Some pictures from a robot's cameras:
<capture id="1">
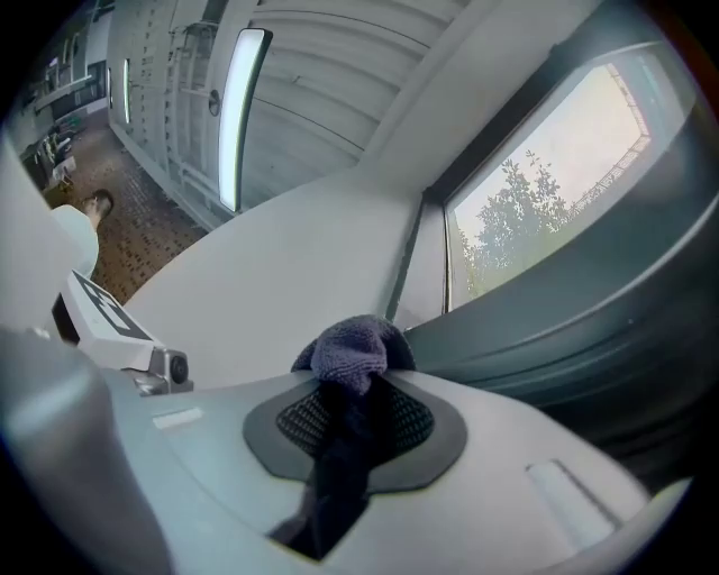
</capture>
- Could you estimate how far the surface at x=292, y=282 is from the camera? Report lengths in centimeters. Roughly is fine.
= 21
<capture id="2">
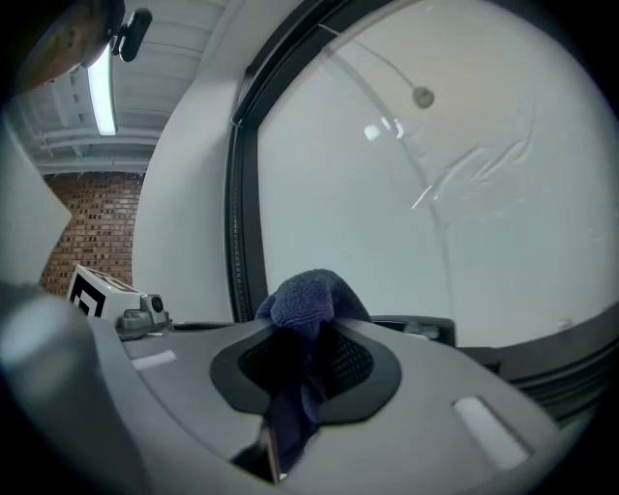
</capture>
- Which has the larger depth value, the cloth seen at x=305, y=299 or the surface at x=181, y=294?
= surface at x=181, y=294
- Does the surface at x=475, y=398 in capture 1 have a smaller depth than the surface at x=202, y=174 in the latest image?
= Yes
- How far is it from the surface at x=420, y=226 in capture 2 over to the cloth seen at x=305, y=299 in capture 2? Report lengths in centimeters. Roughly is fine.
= 16
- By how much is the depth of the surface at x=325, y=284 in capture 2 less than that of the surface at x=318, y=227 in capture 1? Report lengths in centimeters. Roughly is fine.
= 20
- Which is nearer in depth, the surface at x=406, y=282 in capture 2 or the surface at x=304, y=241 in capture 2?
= surface at x=406, y=282 in capture 2
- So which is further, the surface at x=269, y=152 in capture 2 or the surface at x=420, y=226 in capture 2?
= surface at x=269, y=152 in capture 2
